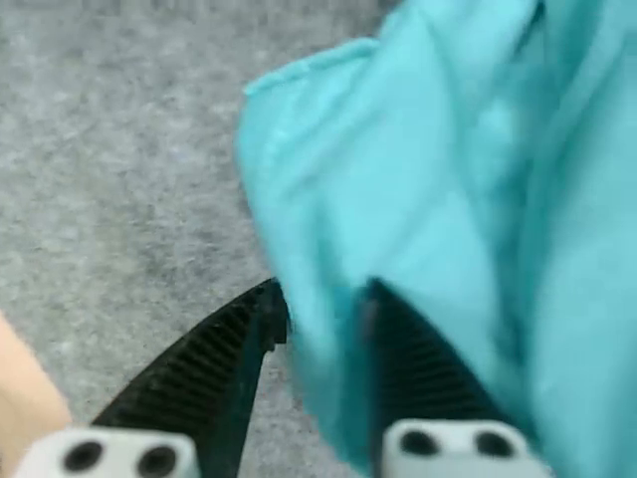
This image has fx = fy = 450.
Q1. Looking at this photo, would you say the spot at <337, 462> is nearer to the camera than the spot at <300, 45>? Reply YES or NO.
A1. NO

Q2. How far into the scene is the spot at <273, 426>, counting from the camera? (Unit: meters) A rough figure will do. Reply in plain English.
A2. In this image, the depth of the spot at <273, 426> is roughly 0.15 metres.

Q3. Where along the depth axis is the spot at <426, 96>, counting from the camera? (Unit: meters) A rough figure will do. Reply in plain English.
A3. From the lens, the spot at <426, 96> is about 0.10 metres away.

